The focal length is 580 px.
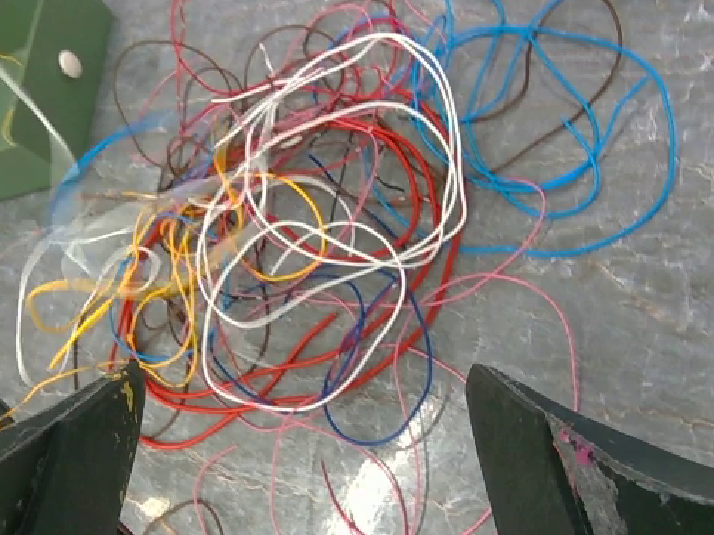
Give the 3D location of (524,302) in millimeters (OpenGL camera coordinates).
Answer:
(83, -18, -296)

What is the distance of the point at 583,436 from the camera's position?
0.316ft

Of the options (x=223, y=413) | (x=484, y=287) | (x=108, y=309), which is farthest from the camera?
(x=108, y=309)

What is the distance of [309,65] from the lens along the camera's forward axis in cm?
39.3

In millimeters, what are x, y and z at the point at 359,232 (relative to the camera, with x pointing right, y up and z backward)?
(1, 20, -343)

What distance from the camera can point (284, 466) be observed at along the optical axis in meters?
0.31

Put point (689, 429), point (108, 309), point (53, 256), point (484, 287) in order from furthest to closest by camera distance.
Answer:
point (53, 256)
point (108, 309)
point (484, 287)
point (689, 429)

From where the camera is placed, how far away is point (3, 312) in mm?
444

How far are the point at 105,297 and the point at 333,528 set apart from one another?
23.5 cm

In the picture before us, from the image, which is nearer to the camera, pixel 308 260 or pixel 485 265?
pixel 485 265

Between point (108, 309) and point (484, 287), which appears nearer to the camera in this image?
point (484, 287)

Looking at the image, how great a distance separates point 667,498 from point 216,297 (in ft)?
1.00

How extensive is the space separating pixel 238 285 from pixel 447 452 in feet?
0.53

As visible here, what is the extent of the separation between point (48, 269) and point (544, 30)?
0.39m

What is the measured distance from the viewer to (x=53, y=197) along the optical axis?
47.3 cm

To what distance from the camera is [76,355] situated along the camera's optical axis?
39.6cm

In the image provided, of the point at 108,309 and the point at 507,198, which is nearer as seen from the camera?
the point at 507,198

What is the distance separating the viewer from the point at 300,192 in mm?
362

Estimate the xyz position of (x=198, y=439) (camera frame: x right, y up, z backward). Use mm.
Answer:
(-94, -103, -333)

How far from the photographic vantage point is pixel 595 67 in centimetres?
32.9

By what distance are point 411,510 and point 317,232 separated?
165 millimetres

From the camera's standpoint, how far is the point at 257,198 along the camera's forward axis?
1.212ft

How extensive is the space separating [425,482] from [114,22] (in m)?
0.49
